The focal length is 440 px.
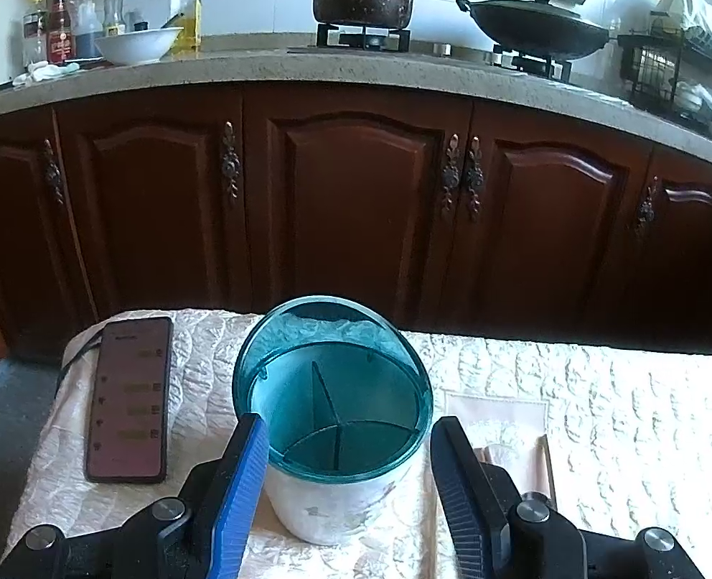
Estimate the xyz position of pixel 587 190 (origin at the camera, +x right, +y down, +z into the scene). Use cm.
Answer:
(46.4, -20.5, 79.0)

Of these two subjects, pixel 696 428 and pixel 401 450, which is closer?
pixel 401 450

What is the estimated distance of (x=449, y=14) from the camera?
3.559 ft

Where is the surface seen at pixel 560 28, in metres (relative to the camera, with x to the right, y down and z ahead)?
(0.442, -0.573, 0.764)

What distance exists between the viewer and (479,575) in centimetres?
6.8

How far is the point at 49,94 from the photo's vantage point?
2.154 ft

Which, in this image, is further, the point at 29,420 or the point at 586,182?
the point at 29,420

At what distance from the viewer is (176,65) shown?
654 millimetres

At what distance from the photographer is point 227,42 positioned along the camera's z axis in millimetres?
1083

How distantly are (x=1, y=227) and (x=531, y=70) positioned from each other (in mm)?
1329

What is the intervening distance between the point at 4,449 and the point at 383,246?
3.550 feet

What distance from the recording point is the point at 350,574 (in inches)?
10.50

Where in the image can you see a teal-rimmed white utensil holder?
[331,428]

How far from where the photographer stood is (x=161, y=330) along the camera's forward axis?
395mm

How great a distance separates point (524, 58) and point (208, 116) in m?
0.737

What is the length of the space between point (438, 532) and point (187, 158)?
740mm

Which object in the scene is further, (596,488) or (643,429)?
(643,429)

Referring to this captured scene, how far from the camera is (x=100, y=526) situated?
0.871ft
